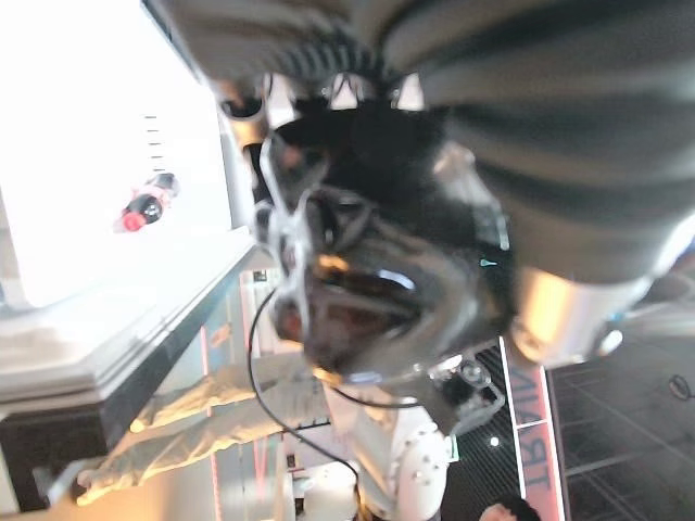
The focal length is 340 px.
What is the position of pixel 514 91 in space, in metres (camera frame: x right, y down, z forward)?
(0.021, -0.025, 0.046)

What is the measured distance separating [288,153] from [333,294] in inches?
1.44

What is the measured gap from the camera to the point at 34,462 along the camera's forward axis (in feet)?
0.476

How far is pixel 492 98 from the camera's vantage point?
0.048 meters

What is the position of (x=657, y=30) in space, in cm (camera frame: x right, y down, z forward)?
(3.3, -2.7, 3.7)

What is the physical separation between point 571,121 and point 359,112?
1.95 inches

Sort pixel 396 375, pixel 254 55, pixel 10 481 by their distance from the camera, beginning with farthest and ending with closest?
pixel 10 481
pixel 396 375
pixel 254 55

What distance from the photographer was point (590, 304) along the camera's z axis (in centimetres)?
6.6

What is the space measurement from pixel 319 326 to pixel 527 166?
53mm

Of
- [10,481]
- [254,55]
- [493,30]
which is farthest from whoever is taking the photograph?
[10,481]

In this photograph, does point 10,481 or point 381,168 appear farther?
point 10,481

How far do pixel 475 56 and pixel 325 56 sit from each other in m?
0.032

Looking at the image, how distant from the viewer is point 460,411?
0.189 meters

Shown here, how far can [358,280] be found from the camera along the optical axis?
0.246 ft

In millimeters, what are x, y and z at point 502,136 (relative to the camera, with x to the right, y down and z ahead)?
(22, -21, 51)

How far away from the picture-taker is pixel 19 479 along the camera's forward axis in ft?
0.487

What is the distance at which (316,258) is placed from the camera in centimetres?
7.8

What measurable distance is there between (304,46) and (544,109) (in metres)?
0.044

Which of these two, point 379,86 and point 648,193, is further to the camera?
point 379,86

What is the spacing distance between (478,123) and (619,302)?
4.4cm

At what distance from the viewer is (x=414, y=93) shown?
8.1 centimetres

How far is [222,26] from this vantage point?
61 millimetres

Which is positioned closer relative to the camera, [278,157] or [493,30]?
[493,30]
